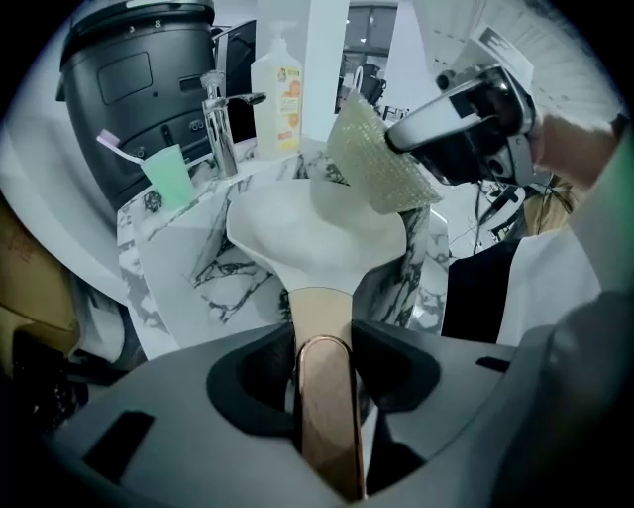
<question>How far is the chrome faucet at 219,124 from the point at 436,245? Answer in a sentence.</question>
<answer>In the real scene, the chrome faucet at 219,124 and the point at 436,245 are separated by 14.6 inches, point to point.</answer>
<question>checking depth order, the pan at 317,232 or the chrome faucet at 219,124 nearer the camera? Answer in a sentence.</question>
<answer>Depth-wise, of the pan at 317,232 and the chrome faucet at 219,124, the nearer is the chrome faucet.</answer>
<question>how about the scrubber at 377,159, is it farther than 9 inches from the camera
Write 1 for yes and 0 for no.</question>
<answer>0</answer>
